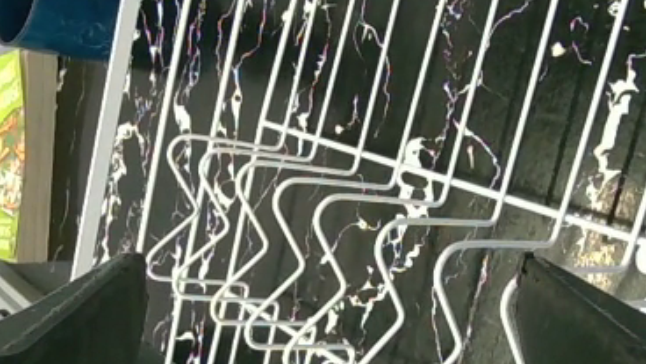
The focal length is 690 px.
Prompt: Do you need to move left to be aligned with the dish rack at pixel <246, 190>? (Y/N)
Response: Y.

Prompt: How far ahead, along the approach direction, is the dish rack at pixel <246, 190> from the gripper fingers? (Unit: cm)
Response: About 20.6 cm.

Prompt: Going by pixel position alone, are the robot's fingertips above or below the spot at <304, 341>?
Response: Above.

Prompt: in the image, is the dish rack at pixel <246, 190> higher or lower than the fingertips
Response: Higher.

